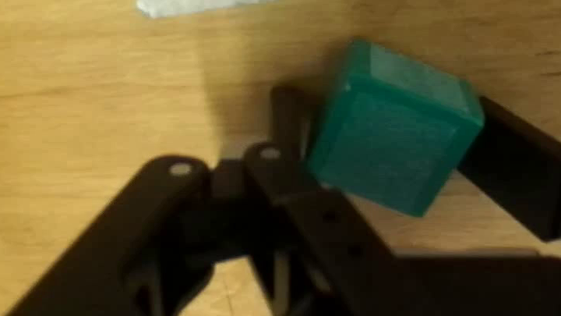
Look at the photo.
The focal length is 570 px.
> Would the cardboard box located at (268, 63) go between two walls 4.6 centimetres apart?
not in this picture
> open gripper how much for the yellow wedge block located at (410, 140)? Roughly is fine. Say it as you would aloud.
not in frame
